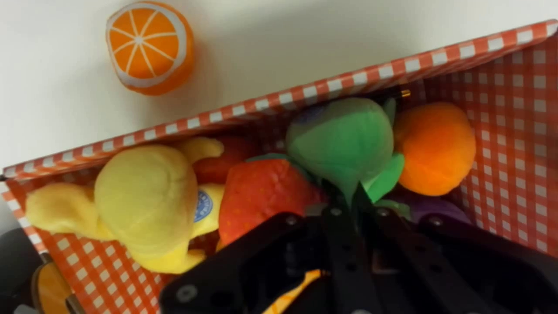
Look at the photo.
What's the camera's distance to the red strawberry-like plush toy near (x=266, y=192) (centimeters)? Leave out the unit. 15.6
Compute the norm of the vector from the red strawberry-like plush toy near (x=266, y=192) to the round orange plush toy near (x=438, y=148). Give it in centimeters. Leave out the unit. 9.9
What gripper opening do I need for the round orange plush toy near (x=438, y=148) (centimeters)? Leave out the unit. 4.2
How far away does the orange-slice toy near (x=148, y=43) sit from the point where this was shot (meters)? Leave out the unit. 0.184
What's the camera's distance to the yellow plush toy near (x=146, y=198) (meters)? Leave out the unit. 0.144
